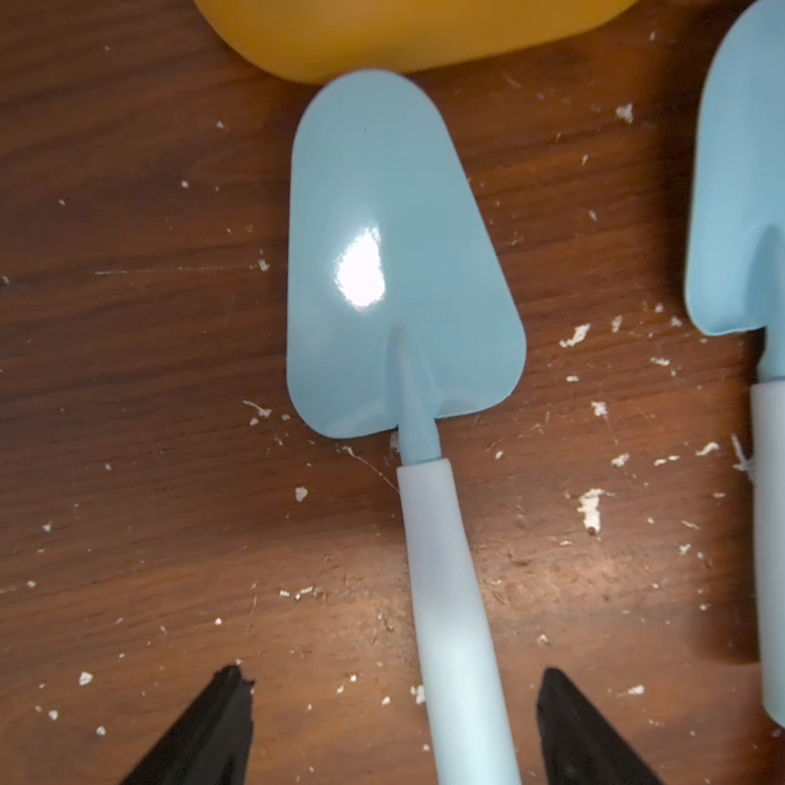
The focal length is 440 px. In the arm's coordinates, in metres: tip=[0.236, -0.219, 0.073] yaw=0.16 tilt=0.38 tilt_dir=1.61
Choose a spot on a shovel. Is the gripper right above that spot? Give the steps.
Shovel: pixel (403, 272)
Where the gripper would land: (377, 549)
Error right in the picture: about 0.008 m
Error up in the picture: about 0.086 m
Picture right, in the arm's axes = (cos(yaw), sin(yaw)) = (cos(0.16), sin(0.16)) = (0.987, 0.159)
Picture up, in the arm's axes = (-sin(yaw), cos(yaw)) = (-0.159, 0.987)
Move = error right * picture right + error up * picture up = 0.008 * (0.987, 0.159) + 0.086 * (-0.159, 0.987) = (-0.006, 0.086) m
New position = tip + move = (0.236, -0.219) + (-0.006, 0.086) = (0.230, -0.133) m
Distance to move = sqrt((-0.006)^2 + 0.086^2) = 0.086 m
Lined up (within 0.02 m)? 0.086 >= 0.02, so no
